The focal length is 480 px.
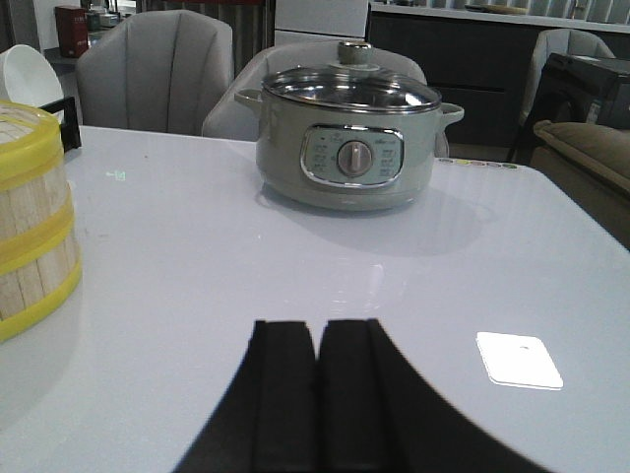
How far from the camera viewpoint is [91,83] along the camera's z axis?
4.641ft

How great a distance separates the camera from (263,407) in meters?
0.086

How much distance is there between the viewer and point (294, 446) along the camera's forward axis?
7.7cm

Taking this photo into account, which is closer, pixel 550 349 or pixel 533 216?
pixel 550 349

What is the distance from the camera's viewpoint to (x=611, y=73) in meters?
1.656

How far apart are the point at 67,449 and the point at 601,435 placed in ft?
1.132

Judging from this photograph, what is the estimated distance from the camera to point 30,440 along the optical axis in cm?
29.3

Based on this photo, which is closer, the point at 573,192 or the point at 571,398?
the point at 571,398

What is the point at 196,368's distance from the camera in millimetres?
358

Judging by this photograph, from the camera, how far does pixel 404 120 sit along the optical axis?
1.847ft

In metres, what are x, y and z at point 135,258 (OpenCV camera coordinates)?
(-0.177, 0.034, 0.488)

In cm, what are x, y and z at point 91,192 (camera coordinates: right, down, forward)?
(-28.2, -4.1, 62.3)

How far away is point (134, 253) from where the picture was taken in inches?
19.53

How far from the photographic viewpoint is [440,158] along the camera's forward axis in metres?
0.879

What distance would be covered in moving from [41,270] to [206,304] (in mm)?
132

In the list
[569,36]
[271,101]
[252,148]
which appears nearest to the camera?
[271,101]

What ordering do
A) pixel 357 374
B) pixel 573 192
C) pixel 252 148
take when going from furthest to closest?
pixel 573 192
pixel 252 148
pixel 357 374

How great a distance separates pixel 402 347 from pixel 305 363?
1.028ft

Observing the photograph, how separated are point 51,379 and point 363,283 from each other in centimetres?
27.5

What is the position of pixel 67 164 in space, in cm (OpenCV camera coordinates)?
(-35.3, -8.8, 70.5)

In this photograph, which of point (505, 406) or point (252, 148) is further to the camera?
point (252, 148)

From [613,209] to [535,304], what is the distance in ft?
3.113

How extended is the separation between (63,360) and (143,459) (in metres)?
0.113
